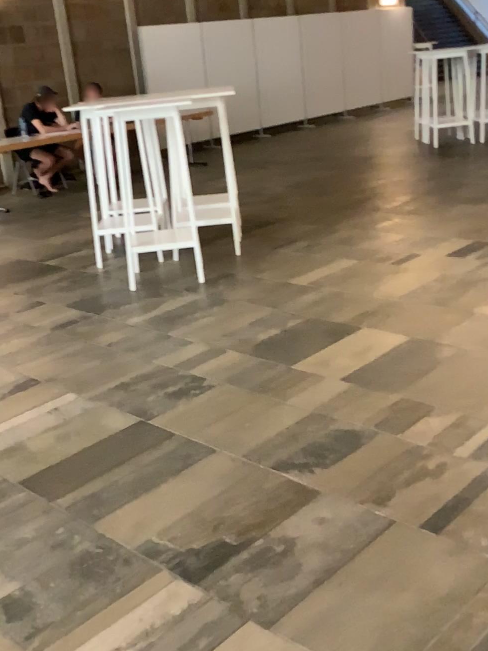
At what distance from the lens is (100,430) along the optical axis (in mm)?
3275

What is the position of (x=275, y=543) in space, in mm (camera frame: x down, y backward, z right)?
(659, -2435, 96)

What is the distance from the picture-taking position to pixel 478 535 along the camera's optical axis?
7.78 ft

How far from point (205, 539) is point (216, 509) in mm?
167

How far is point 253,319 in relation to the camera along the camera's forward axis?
172 inches

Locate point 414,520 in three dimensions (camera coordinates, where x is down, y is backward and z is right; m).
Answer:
(0.60, -2.47, 0.52)

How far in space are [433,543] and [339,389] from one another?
1131mm

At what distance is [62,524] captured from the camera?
2641 millimetres

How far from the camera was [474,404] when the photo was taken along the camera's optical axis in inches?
125

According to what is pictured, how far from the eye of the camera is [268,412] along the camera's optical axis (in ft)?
10.8

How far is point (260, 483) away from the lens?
9.09 feet

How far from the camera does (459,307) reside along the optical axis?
13.8 feet

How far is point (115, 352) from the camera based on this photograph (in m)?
4.07

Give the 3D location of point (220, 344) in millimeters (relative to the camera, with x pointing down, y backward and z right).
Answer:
(99, -4044, -124)
